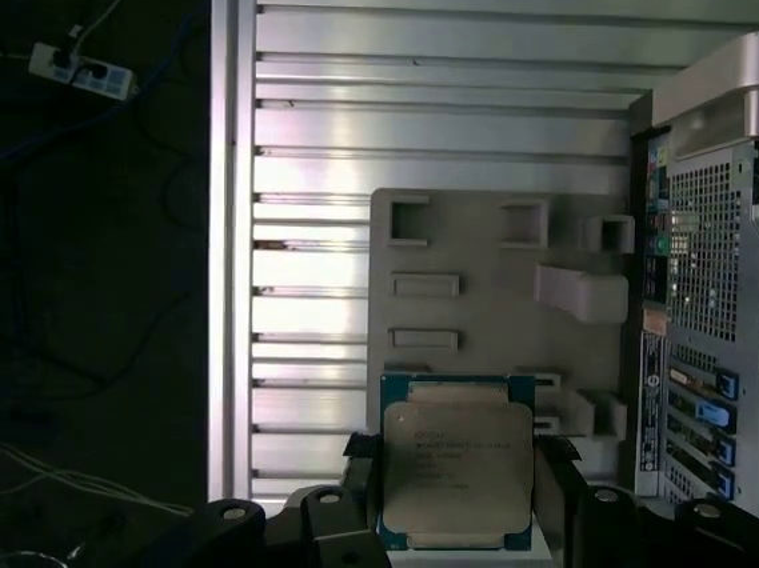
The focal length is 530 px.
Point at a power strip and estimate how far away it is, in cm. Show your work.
Pixel: (114, 82)
Endpoints: (31, 57), (134, 88)
Size in the image = sqrt((134 - 31)^2 + (88 - 57)^2) = 108 px
Actual size ≈ 24.3 cm
Depth = focal length * actual size / size in the image = 530 * 24.3 / 108 = 119.2 cm
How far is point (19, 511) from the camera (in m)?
1.28
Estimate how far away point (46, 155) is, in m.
1.23
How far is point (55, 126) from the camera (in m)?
1.23
